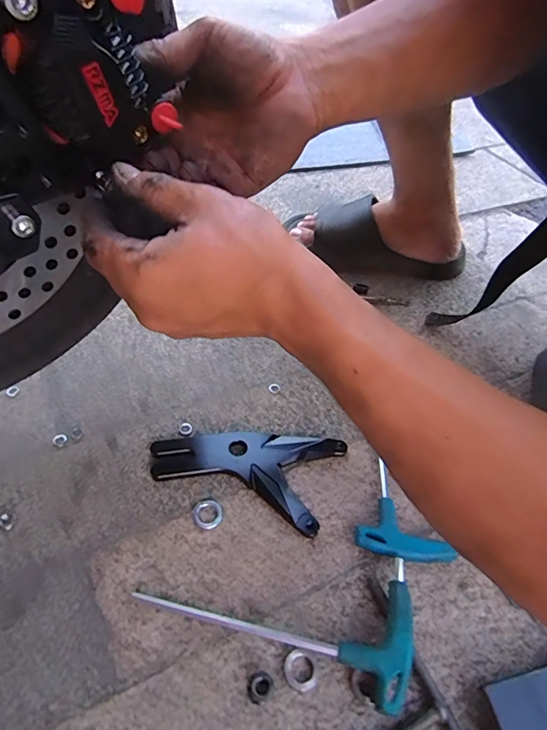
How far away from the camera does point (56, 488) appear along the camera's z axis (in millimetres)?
390

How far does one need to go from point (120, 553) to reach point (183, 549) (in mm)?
49

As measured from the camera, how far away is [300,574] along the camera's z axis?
14.13 inches

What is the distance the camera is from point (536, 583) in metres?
0.166

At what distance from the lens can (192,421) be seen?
0.446 meters

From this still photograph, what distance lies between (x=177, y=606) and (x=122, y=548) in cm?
6.4

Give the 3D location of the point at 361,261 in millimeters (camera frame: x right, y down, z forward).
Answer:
(117, -138, 608)

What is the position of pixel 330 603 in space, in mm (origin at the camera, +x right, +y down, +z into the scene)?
(44, 181, 347)

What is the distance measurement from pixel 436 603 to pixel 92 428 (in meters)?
0.331

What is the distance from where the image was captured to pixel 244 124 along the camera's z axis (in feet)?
0.899

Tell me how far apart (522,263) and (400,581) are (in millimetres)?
341

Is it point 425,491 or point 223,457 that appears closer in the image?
point 425,491

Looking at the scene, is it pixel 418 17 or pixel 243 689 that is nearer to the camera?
pixel 418 17

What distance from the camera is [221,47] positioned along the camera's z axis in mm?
252

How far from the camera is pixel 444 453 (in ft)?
0.623

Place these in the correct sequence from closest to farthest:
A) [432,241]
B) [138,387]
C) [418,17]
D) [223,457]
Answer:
[418,17] < [223,457] < [138,387] < [432,241]

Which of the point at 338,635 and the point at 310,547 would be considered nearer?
the point at 338,635

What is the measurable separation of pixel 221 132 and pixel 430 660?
1.277ft

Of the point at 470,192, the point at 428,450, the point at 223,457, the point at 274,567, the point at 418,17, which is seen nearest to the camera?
the point at 428,450

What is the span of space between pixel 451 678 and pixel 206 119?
1.344 feet

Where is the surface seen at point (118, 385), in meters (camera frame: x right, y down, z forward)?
(-0.159, 0.021, 0.469)

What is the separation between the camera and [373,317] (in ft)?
0.687

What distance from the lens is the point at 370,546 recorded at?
36.9 cm
